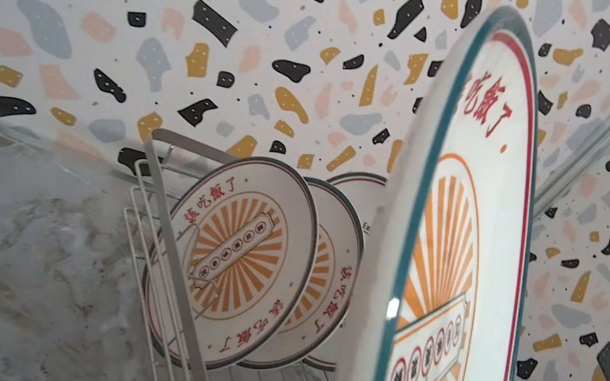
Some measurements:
Quick one: depth of the point at (517, 118)?
Answer: 0.171 metres
Which one is more in the foreground, the point at (479, 222) or the point at (276, 24)?
Answer: the point at (479, 222)
What depth does the camera see the point at (60, 188) at?
Answer: 0.461 metres
What depth would a depth sensor at the camera report for the point at (254, 357)?
Answer: 0.382 metres
Verify: the point at (506, 249) has smaller depth from the camera than the point at (462, 19).
Answer: yep
